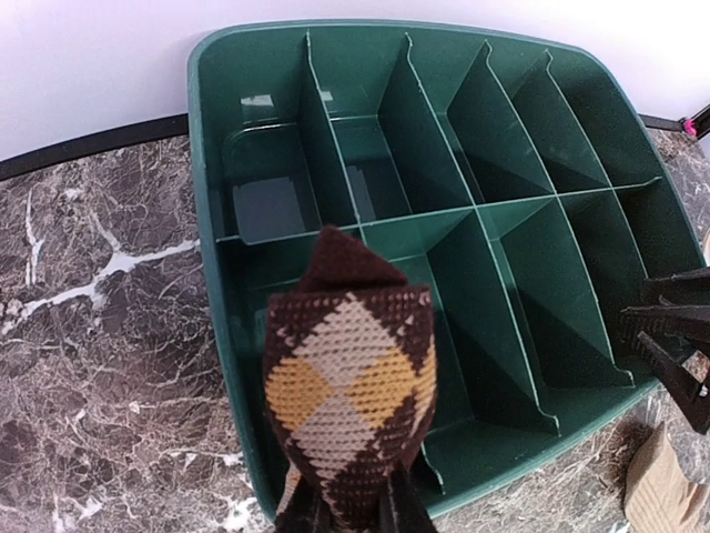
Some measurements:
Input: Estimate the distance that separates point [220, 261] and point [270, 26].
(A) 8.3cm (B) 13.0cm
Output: (B)
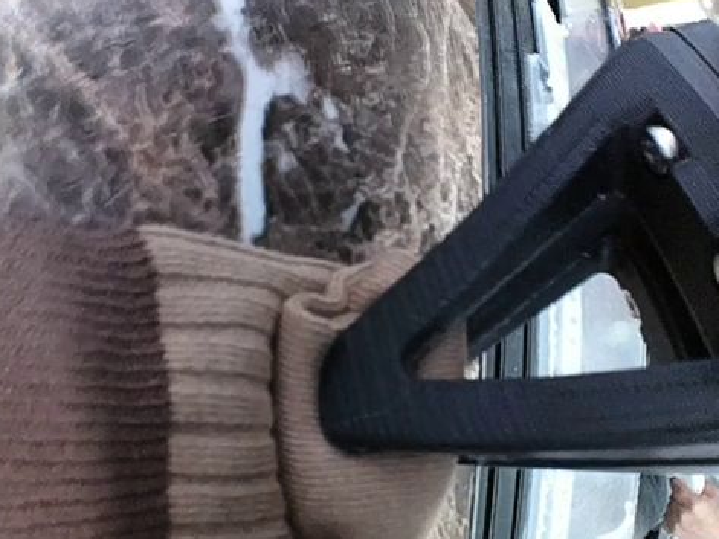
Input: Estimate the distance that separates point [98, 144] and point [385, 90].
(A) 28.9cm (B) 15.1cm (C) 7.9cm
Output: (C)
